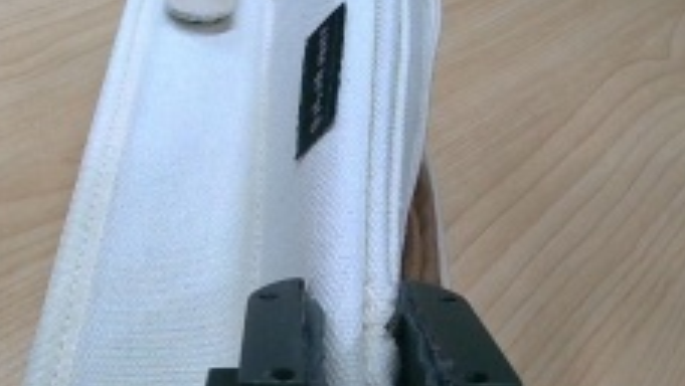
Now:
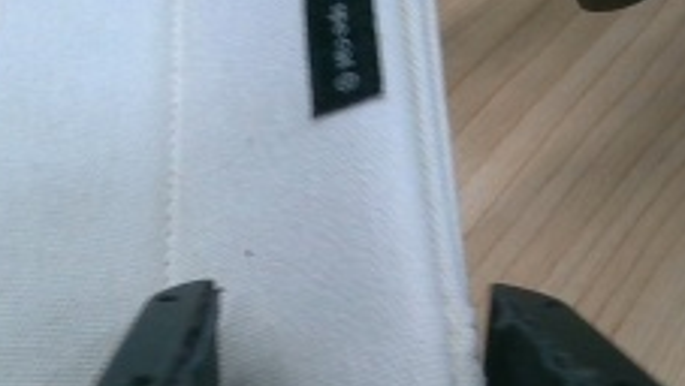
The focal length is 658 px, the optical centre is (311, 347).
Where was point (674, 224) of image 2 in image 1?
[614, 347]
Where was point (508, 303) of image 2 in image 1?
on the gripper
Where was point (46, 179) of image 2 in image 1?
[145, 259]
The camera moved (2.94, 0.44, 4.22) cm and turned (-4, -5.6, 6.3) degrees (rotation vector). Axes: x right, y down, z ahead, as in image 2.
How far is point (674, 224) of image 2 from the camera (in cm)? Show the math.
Match in image 1: (614, 347)
Lens distortion: small
Corrected for the turn = (614, 347) rotated by (4, 5.6, -6.3) degrees = (693, 261)
Shift in y = 261 - 224 = 37 px
Pixels from centre = 261 - 347 = -86 px
Depth = (focal length * move down - pixels from centre * move ahead) / shift = (658 * 0.44 - (-86) * 4.22) / 37 = (289.52 - (-362.92)) / 37 = 652.44 / 37 = 17.6 cm
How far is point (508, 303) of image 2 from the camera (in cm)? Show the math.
Match in image 1: it moves with the camera, so can't triangulate
Estimated depth: about 9.6 cm
